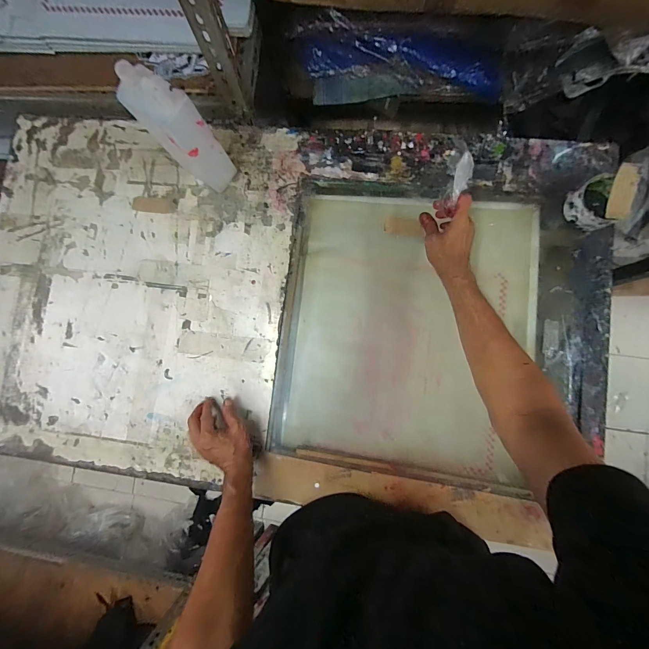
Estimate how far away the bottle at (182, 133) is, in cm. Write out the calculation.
Endpoints: (117, 61), (231, 181)
True size ≈ 27.6 cm
Apparent size = √((231 − 117)² + (181 − 61)²) = 166 px
Focal length ≈ 310 px
Distance from the camera = focal length × true size ÷ apparent size = 310 × 27.6 ÷ 166 = 51.5 cm
